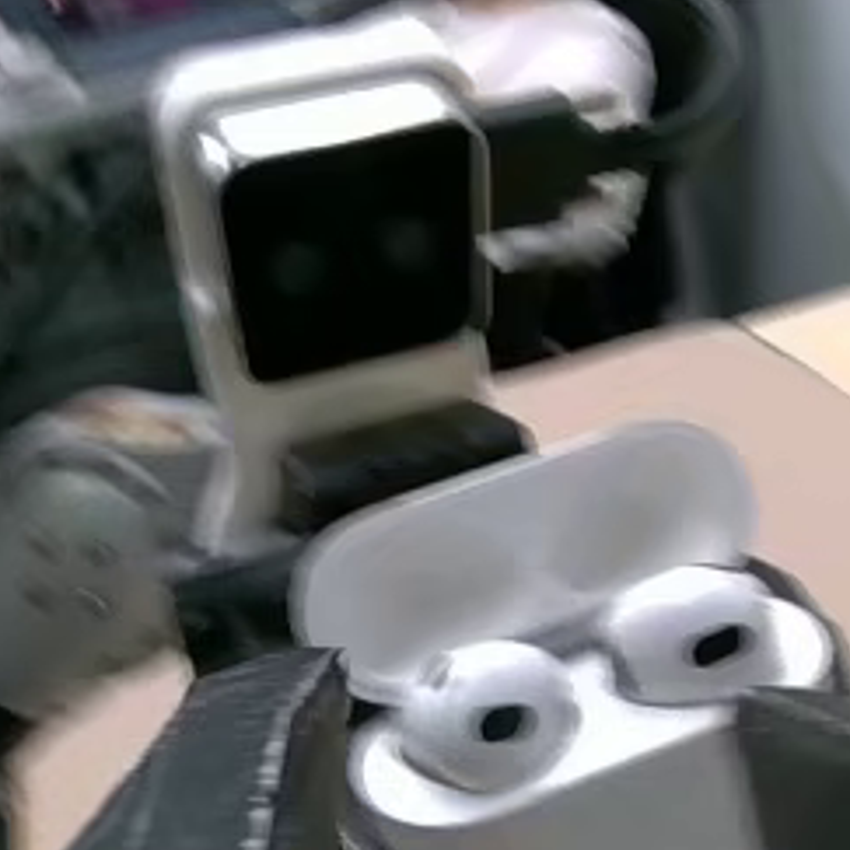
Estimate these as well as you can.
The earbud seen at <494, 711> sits 136mm from the camera.
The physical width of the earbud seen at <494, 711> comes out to 15mm.
